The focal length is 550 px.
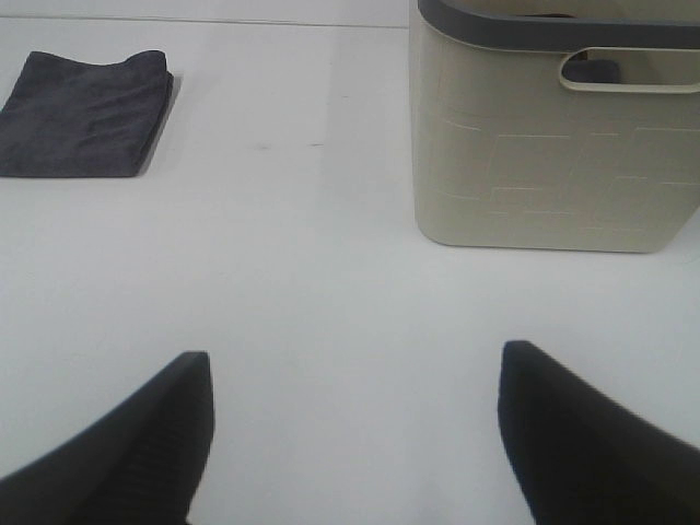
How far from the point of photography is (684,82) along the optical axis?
1.120ft

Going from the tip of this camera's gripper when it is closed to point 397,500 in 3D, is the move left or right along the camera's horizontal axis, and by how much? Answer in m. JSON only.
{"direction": "right", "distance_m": 0.029}

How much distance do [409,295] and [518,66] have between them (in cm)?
19.1

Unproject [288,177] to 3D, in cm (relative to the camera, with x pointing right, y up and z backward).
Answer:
(-5.8, 6.2, -51.1)

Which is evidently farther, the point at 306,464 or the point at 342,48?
the point at 342,48

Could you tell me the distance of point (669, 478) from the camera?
0.068 metres

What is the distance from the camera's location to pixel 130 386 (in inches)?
14.95

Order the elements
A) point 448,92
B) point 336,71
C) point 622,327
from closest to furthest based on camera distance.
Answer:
1. point 448,92
2. point 622,327
3. point 336,71

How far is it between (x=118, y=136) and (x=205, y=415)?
469 mm

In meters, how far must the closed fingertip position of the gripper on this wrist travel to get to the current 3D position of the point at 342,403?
0.265

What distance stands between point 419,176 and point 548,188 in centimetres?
9.5

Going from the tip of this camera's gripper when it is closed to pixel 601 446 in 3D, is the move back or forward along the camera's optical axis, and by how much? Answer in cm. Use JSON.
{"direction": "back", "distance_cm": 4.2}

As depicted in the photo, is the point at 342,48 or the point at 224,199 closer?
the point at 224,199

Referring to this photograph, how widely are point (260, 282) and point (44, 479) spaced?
0.366m

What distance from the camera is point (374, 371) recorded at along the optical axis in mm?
389

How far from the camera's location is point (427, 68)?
34.4 cm

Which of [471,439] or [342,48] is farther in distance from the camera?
[342,48]

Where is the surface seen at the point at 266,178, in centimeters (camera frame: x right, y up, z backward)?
(-7.8, 6.1, -51.0)

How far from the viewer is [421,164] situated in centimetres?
41.5

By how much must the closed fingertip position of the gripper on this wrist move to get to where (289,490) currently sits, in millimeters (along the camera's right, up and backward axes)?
(-38, -120, -218)

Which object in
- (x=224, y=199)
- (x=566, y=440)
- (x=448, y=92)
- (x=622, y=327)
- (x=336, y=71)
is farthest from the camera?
(x=336, y=71)

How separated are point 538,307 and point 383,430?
0.514ft

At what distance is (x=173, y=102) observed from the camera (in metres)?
0.579

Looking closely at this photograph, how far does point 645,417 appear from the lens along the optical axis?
370 mm

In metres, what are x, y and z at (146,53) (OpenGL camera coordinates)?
(-0.217, 0.202, -0.586)

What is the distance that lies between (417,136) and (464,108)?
69 mm

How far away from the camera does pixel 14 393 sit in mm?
376
